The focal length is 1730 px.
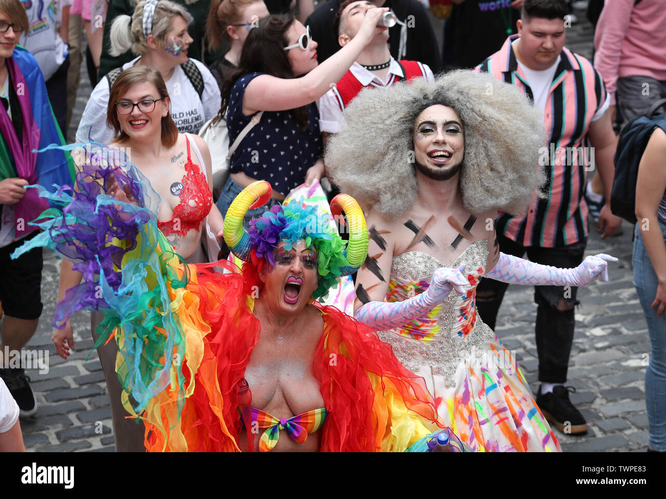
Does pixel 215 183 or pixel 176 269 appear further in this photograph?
pixel 215 183

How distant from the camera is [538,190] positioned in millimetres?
8046

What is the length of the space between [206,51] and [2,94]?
3.53 m

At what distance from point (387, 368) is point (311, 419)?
1.33ft

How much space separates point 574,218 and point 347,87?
1.61 m

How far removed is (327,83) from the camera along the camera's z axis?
8.53 metres

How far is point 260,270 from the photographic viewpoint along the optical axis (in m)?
6.25

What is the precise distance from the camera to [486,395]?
7613 millimetres

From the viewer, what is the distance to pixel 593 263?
7.18 meters

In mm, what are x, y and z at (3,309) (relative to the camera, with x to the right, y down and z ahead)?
(-1913, 351, 10016)

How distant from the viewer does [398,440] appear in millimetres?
6219

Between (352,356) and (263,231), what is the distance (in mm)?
586

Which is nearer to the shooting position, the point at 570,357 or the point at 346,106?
the point at 346,106

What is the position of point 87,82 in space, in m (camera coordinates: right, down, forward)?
(-3.03, -2.06, 21.27)

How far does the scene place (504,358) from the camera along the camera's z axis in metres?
7.91

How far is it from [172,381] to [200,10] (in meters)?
6.73

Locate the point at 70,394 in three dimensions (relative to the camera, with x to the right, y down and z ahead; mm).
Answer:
(-1638, 902, 10751)

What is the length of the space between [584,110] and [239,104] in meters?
2.05

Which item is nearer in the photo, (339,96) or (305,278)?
(305,278)

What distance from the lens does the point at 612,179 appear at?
33.3 ft

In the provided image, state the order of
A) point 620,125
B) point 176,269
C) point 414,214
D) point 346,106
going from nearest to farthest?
1. point 176,269
2. point 414,214
3. point 346,106
4. point 620,125

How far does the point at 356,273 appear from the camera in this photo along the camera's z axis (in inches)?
313

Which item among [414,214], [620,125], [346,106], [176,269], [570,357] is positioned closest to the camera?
[176,269]
